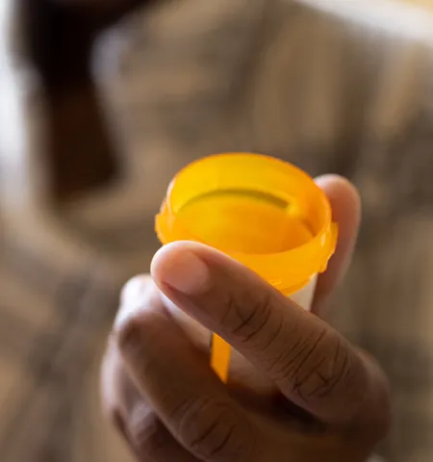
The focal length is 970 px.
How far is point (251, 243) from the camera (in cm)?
18.6
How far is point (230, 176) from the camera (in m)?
0.18
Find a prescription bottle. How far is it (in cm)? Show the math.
Pixel: (252, 224)
Endpoints: (181, 170), (316, 276)
Size in pixels = sqrt((316 - 181)^2 + (276 - 170)^2) = 172 px
True size ≈ 3.2 cm
Distance from the camera = focal length * true size / size in pixels = 970 * 3.2 / 172 = 18.0 cm
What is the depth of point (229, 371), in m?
0.18
